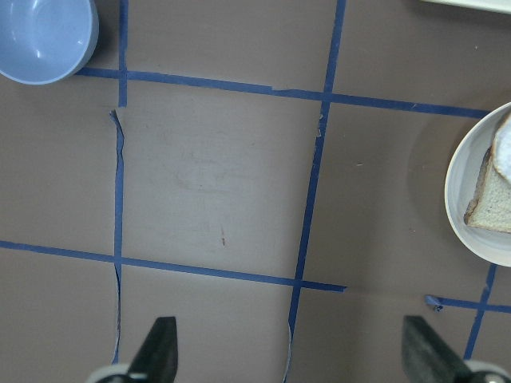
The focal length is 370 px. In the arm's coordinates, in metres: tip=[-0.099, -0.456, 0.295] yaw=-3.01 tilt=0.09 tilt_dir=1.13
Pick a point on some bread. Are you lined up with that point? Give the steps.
Bread: pixel (489, 211)
Where the gripper would land: (281, 192)
Gap right in the picture ≈ 0.239 m
Gap up in the picture ≈ -0.019 m
Picture right, in the arm's axes = (cos(yaw), sin(yaw)) = (cos(-3.01), sin(-3.01)) = (-0.991, -0.131)
Picture up, in the arm's axes = (-sin(yaw), cos(yaw)) = (0.131, -0.991)
Move = gap right × picture right + gap up × picture up = 0.239 × (-0.991, -0.131) + (-0.019) × (0.131, -0.991) = (-0.239, -0.012) m
Goal = tip + move = (-0.099, -0.456) + (-0.239, -0.012) = (-0.338, -0.468) m
Distance to move = √((-0.239)² + (-0.012)²) = 0.239 m
Lined up (within 0.02 m)? 0.239 ≥ 0.02, so no
